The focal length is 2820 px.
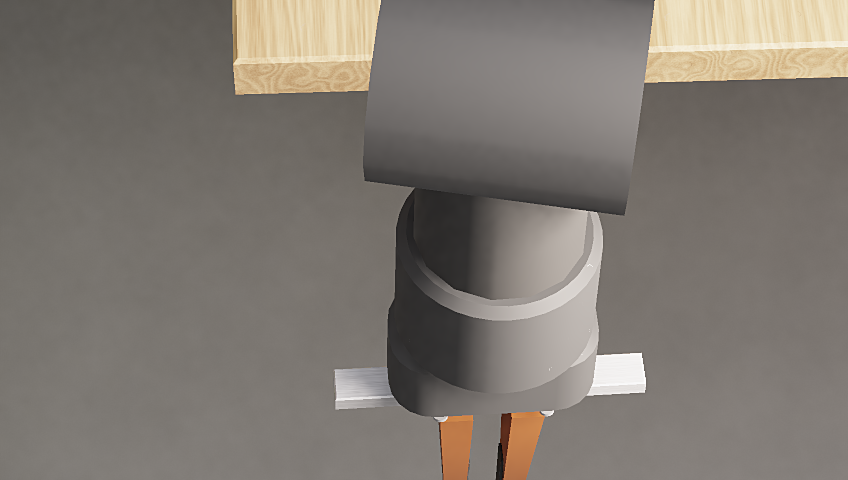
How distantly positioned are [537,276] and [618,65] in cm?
9.2

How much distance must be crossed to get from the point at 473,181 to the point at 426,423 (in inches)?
42.98

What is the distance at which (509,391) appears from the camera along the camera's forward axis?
33.67 inches

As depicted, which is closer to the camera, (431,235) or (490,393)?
(431,235)

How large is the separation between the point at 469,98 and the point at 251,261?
1.16 m

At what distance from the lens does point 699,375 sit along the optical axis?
187.4 cm

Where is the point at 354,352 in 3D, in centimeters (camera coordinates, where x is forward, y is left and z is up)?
(187.7, 4.6, -7.5)

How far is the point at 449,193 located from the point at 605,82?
0.220ft

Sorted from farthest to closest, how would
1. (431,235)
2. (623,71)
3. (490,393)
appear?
(490,393)
(431,235)
(623,71)

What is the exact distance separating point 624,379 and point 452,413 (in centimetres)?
5.9

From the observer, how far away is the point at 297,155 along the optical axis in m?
1.95

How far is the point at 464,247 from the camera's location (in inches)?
31.89

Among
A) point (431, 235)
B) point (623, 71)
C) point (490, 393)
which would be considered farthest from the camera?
point (490, 393)

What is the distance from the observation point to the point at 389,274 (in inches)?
75.02

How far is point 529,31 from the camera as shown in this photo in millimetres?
754

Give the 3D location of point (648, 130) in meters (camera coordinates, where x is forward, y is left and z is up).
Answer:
(1.962, -0.156, 0.076)

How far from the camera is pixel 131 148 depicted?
6.392 ft

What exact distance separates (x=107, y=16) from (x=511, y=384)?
3.907ft

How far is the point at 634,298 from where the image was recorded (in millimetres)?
1900

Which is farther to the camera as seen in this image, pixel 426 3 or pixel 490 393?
pixel 490 393

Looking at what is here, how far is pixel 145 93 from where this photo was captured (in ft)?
6.46

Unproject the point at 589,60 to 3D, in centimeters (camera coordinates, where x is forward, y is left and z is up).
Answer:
(75.1, -4.4, 4.8)

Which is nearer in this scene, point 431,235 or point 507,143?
point 507,143
